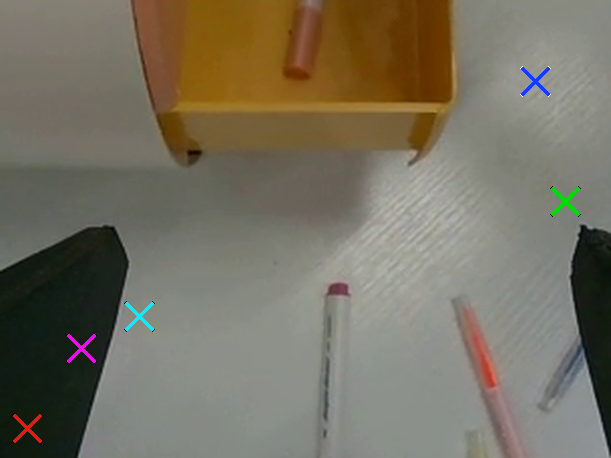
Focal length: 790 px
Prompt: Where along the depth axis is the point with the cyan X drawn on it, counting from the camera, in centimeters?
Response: About 44.1 cm.

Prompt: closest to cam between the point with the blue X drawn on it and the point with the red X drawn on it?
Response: That would be the point with the red X drawn on it.

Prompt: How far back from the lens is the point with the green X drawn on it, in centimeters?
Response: I'd estimate 45.5 cm.

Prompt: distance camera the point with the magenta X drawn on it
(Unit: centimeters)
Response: 13.8 cm or so.

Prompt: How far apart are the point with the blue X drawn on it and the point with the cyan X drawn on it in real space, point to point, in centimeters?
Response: approx 26.8 cm

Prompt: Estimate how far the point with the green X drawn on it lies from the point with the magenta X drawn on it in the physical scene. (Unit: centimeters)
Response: That's roughly 37.2 cm.

